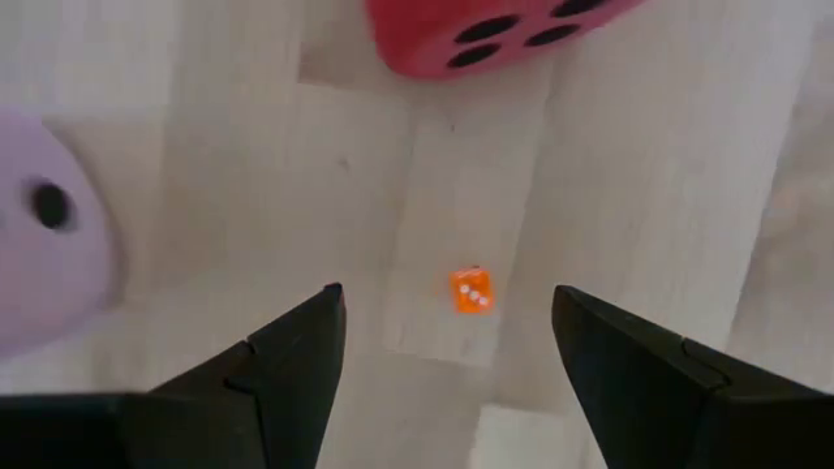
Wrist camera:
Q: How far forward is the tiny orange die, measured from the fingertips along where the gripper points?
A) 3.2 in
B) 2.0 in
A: B) 2.0 in
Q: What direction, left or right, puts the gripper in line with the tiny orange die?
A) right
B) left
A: A) right
